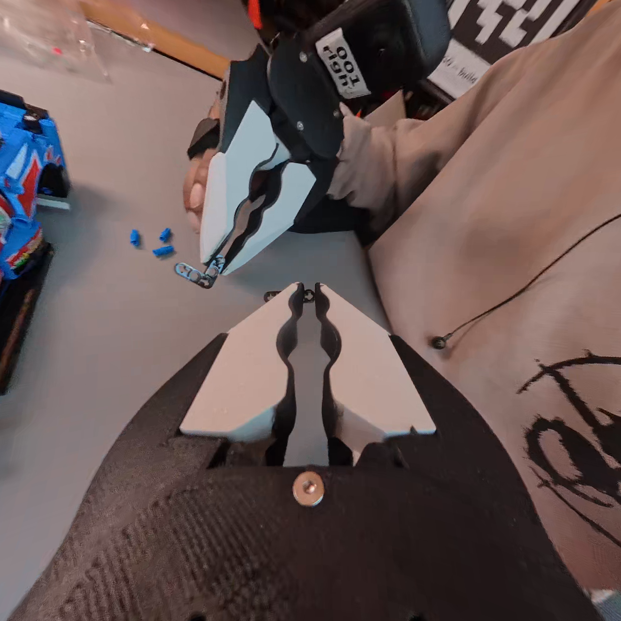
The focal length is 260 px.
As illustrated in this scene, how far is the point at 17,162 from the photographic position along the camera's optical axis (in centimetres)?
14.6

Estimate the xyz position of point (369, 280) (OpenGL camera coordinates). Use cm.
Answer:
(6.9, 3.5, -30.8)

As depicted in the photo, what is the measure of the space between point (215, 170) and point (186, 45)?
1.530ft

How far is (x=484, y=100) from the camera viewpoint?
0.865ft

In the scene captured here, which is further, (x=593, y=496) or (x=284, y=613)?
(x=593, y=496)

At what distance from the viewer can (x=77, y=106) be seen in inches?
10.42

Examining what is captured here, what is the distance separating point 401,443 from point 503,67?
36.5cm

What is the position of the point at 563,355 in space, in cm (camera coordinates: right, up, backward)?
(16.2, -2.9, -16.7)

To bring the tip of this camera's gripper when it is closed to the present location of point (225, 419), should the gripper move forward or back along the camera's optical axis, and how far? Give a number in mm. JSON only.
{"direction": "back", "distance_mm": 86}

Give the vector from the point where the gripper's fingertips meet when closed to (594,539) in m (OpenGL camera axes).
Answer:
(0.185, -0.163, -0.017)

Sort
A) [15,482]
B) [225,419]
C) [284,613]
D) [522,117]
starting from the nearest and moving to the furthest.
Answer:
[284,613] < [225,419] < [15,482] < [522,117]

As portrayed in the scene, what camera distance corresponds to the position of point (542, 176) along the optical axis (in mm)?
191

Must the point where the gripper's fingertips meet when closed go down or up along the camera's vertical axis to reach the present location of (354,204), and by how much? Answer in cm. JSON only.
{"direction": "up", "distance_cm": 12.9}

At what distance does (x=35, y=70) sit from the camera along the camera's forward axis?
0.27 m

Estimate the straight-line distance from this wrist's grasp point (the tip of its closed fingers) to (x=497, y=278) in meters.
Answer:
0.15

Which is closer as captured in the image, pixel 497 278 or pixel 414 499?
pixel 414 499

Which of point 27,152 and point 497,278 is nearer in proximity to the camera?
point 27,152

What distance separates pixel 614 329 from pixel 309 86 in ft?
0.80

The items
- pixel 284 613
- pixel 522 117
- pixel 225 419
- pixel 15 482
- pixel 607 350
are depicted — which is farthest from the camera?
pixel 522 117

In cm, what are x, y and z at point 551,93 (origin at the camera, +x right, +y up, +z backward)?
(18.9, 17.0, -20.4)

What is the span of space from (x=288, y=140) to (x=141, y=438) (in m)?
0.20

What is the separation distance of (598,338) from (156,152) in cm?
40.2

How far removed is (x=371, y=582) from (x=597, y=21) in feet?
1.19

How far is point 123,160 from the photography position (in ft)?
0.81

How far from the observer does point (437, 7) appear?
0.12m

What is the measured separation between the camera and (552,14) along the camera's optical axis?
0.46 metres

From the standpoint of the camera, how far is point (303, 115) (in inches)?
7.01
